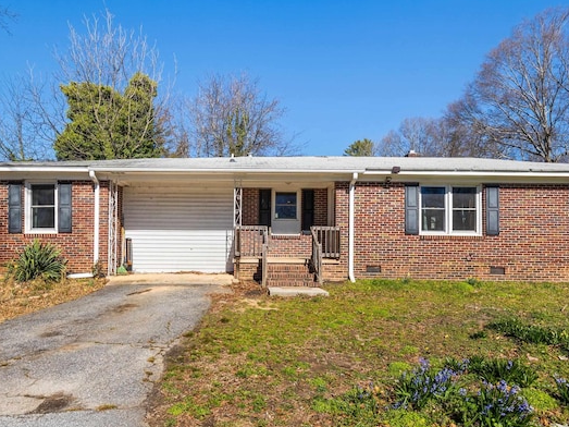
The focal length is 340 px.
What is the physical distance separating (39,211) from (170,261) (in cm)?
372

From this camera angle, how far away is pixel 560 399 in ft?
10.5

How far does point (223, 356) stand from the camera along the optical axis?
4.18 meters

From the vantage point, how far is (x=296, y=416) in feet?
9.51

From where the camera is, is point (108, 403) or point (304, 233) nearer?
point (108, 403)

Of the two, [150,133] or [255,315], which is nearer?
[255,315]

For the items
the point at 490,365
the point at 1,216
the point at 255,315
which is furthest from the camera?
the point at 1,216

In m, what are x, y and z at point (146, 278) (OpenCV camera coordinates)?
(-3.77, 1.77, 9.43)

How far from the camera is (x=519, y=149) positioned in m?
23.8

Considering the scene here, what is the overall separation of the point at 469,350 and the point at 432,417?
1.97 metres

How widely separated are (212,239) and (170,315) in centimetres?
493

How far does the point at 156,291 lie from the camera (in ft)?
26.1

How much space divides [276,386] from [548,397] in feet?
8.42

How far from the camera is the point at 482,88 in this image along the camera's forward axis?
977 inches

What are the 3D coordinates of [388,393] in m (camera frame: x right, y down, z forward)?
(0.99, 1.71, 3.27)

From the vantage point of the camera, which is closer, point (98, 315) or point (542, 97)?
point (98, 315)

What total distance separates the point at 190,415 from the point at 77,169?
8.26 metres

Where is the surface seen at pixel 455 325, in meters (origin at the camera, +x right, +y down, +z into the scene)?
(2.76, 1.80, 5.56)

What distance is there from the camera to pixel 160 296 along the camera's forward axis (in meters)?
7.42

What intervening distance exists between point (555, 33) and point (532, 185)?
1911 centimetres

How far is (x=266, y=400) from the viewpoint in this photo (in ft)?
10.3

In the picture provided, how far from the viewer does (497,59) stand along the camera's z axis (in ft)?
78.4

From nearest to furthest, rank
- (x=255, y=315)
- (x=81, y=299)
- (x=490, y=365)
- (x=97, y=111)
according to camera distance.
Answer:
(x=490, y=365), (x=255, y=315), (x=81, y=299), (x=97, y=111)
